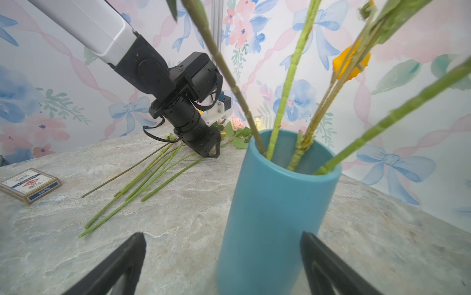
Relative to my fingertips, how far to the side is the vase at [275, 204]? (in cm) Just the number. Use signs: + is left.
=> -3.9
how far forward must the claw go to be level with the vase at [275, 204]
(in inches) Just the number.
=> 1.1
